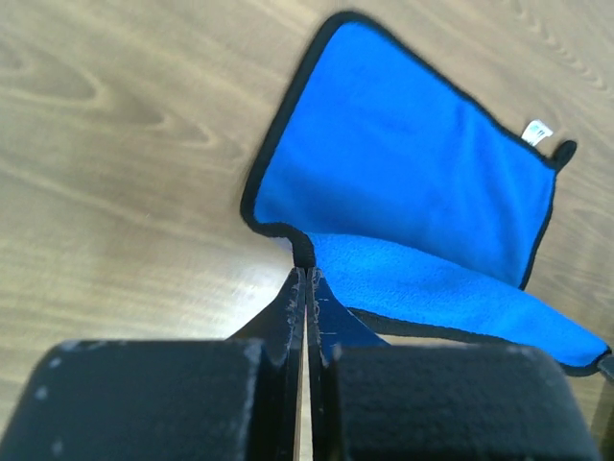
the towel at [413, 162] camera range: 12 inches
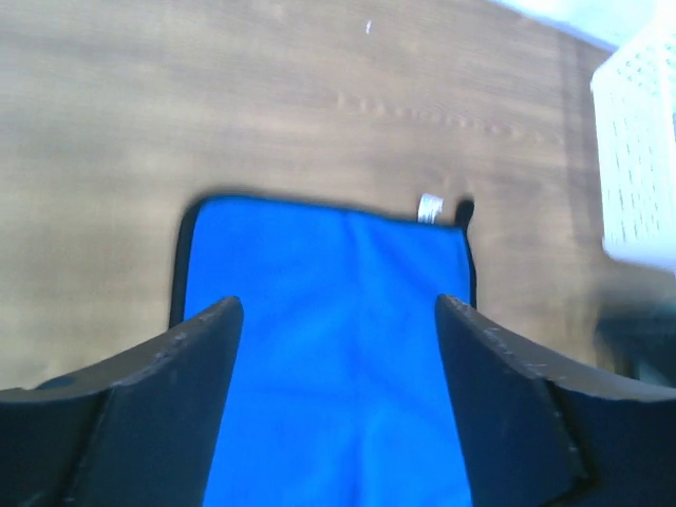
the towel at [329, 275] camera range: 14 inches
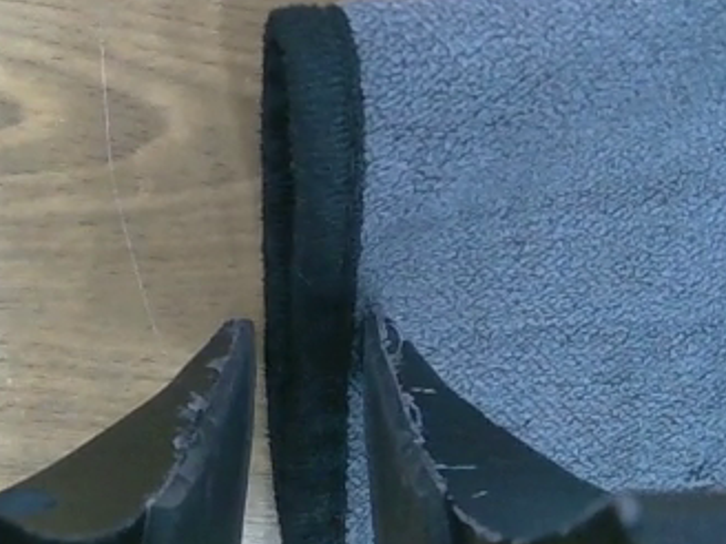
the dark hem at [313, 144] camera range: 6 inches
